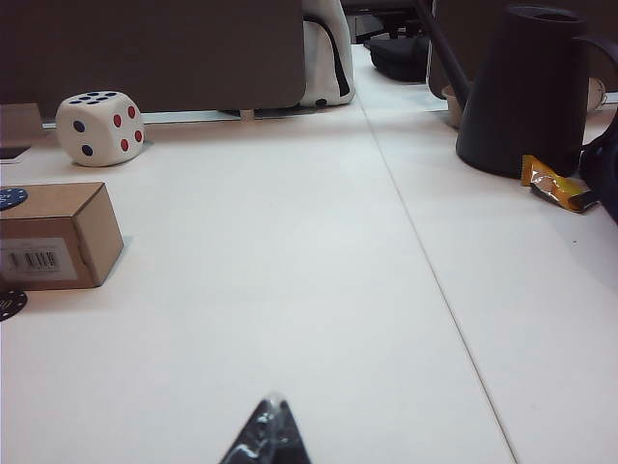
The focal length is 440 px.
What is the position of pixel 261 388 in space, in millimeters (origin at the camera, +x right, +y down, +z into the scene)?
(-33, 97, 272)

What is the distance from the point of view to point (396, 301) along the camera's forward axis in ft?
1.111

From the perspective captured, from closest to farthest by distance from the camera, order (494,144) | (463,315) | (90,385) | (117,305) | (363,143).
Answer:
(90,385), (463,315), (117,305), (494,144), (363,143)

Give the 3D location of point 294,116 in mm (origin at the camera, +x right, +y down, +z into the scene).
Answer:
(-35, -197, 758)

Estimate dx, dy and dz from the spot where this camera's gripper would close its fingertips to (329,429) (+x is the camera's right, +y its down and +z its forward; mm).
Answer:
(17, 74, 150)

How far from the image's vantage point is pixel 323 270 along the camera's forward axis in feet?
1.231

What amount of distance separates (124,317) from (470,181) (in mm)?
394

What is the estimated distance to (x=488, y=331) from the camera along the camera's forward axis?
30.8 centimetres

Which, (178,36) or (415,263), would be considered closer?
(415,263)

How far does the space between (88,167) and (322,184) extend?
31.9 centimetres

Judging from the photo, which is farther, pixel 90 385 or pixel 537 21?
pixel 537 21

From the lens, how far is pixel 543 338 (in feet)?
0.985

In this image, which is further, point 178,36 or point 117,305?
point 178,36

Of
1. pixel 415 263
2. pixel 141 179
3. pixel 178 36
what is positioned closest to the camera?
pixel 415 263

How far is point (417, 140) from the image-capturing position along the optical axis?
639 mm

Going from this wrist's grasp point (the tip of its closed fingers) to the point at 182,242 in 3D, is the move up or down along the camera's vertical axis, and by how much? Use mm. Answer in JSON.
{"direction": "up", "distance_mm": 26}

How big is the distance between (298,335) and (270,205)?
20.3 cm

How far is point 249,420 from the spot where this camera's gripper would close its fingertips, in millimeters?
173

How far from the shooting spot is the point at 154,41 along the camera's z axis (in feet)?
2.228

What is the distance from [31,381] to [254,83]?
552 mm

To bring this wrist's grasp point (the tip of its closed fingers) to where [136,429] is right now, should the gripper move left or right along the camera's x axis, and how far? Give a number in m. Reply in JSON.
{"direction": "left", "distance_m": 0.092}

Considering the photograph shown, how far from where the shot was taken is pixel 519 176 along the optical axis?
20.17 inches

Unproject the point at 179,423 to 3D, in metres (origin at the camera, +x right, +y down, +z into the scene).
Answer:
(-0.078, 0.111, 0.253)

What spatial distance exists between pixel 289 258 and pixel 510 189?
10.74 inches

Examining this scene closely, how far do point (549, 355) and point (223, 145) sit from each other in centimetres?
50.7

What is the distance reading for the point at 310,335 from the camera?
309 millimetres

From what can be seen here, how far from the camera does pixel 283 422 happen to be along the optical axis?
25.1 centimetres
